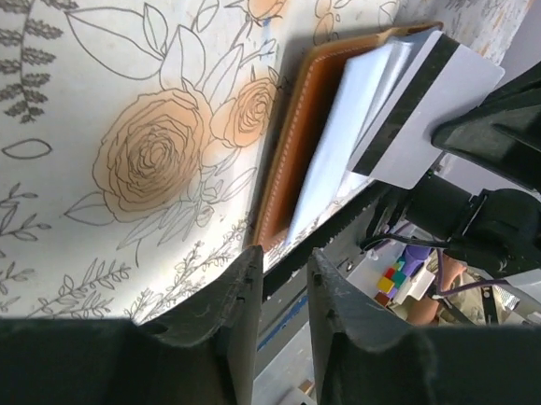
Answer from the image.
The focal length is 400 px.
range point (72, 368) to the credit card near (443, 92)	8.7 inches
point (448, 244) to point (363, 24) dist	12.4 inches
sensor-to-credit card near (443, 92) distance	8.3 inches
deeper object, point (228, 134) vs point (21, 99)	point (228, 134)
